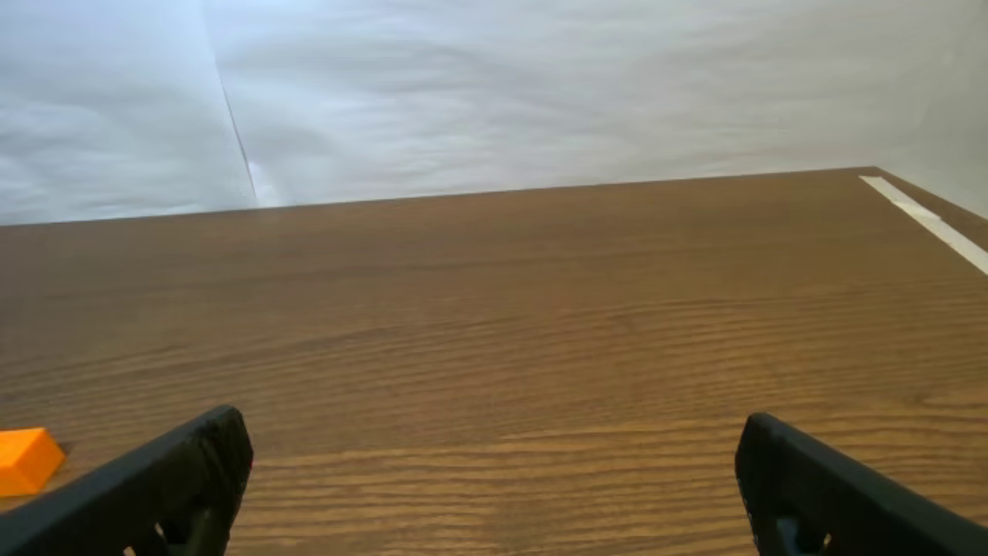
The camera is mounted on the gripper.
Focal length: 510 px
The approach depth from the fingertips to the orange cube is about 9.8 centimetres.
With respect to the gripper tips, the lateral displacement of the orange cube is 27.1 centimetres to the left.
